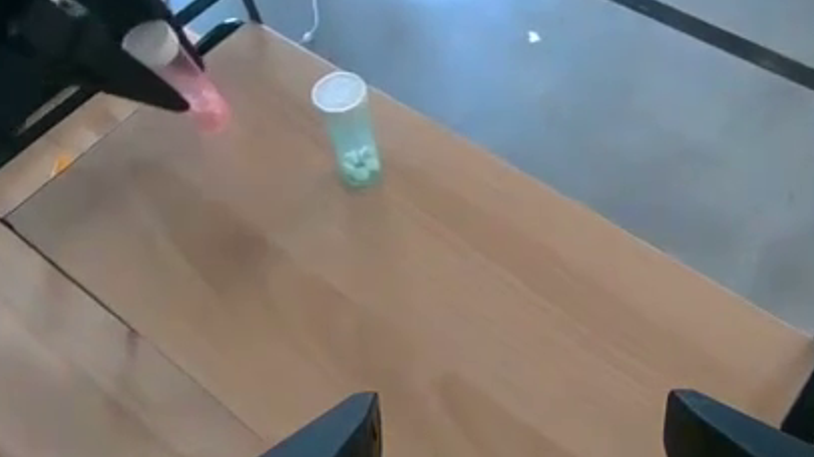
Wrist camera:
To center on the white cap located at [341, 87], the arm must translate left.
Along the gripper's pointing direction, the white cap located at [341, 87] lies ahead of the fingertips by 24 cm.
